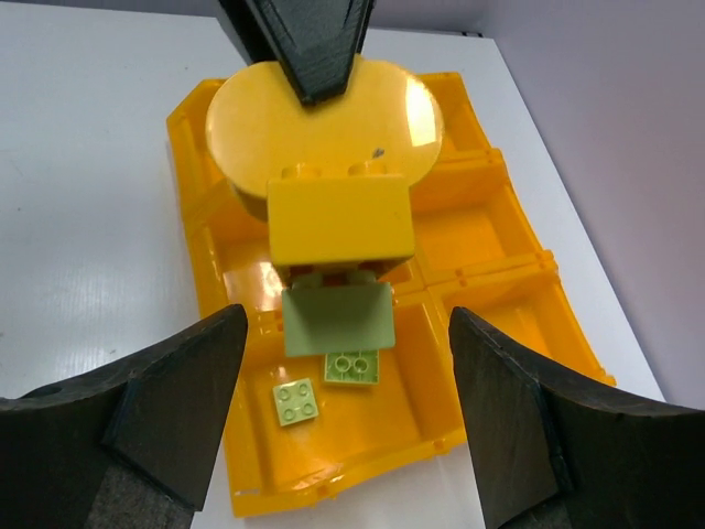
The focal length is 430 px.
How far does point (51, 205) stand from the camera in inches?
15.34

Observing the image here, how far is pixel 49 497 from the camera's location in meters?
0.061

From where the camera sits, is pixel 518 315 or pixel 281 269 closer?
pixel 281 269

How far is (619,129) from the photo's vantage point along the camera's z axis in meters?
0.492

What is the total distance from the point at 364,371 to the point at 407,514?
120 mm

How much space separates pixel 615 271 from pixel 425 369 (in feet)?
1.003

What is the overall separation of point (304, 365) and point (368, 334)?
0.881 feet

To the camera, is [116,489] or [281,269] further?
[281,269]

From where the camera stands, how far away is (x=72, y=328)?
0.351 metres

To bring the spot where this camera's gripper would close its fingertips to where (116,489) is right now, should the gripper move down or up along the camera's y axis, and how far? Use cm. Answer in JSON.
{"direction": "down", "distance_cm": 2.1}

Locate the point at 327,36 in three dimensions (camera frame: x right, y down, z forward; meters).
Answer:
(-0.009, -0.059, 0.113)

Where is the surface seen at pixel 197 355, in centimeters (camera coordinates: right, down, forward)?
(-4.1, 2.3, 10.8)

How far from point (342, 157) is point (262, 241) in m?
0.325

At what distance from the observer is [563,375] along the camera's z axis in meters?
0.087

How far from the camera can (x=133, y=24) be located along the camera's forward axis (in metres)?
0.507

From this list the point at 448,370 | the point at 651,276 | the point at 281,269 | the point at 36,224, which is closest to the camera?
the point at 281,269

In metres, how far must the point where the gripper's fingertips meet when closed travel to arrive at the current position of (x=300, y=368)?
0.245

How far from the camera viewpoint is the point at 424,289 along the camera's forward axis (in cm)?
35.8

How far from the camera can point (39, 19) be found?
18.77 inches

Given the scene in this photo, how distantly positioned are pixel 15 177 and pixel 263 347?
0.291m

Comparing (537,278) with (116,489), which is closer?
(116,489)

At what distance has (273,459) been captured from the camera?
34.5cm

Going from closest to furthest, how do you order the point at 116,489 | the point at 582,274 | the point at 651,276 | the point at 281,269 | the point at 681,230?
1. the point at 116,489
2. the point at 281,269
3. the point at 681,230
4. the point at 651,276
5. the point at 582,274

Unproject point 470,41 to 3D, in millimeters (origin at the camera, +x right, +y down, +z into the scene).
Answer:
(168, -337, 655)

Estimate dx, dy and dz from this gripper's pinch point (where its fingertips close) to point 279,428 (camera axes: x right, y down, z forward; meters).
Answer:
(-0.062, 0.118, 0.205)

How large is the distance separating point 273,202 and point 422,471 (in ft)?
1.129

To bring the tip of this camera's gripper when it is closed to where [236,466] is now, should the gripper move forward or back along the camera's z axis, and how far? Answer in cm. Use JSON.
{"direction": "forward", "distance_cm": 15.4}
